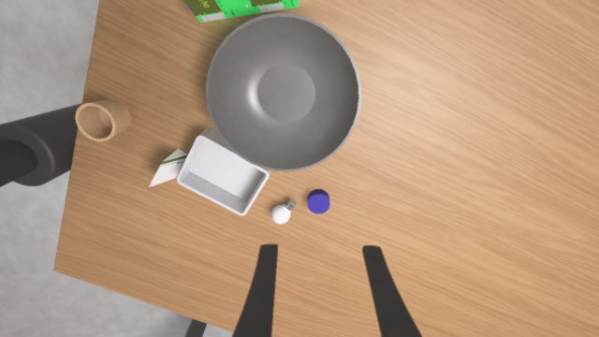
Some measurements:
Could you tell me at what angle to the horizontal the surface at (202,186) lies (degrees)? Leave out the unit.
90
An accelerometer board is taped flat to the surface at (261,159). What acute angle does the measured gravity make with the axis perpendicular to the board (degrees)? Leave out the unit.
64
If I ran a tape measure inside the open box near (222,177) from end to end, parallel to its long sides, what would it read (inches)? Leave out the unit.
4
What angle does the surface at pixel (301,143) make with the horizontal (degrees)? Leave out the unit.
46
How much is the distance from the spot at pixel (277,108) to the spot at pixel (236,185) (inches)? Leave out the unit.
5
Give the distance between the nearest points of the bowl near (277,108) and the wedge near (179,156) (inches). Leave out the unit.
3
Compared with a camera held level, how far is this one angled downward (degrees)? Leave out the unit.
67
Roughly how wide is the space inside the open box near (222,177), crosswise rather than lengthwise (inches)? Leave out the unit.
3
